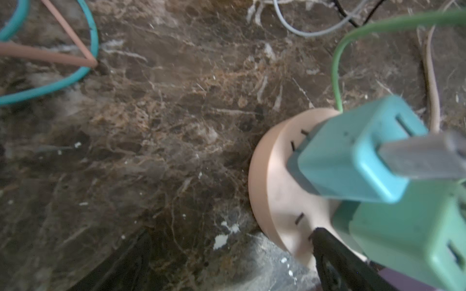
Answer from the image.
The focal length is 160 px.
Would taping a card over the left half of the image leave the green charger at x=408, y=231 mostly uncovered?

yes

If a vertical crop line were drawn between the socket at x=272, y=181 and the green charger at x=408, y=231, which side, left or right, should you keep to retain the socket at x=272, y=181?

left

